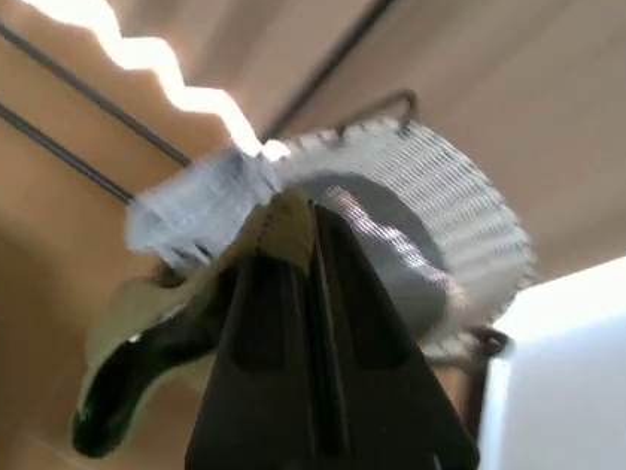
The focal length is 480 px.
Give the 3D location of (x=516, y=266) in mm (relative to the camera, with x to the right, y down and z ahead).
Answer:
(314, 49, 789)

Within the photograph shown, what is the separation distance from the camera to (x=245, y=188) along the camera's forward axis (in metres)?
0.490

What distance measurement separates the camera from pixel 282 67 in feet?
3.461

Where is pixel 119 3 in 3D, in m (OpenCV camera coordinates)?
(-0.410, -0.493, 1.001)

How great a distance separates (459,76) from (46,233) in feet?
2.681

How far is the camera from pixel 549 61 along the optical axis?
0.906 metres

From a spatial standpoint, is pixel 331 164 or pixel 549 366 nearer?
pixel 331 164

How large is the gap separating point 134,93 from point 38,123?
0.649 ft

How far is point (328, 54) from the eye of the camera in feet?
3.284

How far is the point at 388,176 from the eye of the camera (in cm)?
82.0

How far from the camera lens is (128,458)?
0.755m

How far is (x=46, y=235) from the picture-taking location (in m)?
0.784

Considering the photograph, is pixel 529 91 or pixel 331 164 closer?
pixel 331 164

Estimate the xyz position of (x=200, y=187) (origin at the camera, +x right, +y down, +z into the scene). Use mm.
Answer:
(-117, -49, 499)

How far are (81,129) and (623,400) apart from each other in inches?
43.37

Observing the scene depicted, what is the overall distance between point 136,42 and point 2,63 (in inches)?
10.72

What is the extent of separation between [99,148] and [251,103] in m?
0.379

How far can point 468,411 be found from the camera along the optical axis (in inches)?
46.17

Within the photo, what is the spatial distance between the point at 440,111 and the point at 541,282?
0.482m

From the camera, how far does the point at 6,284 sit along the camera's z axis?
0.730 m

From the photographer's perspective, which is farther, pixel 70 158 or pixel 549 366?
pixel 549 366
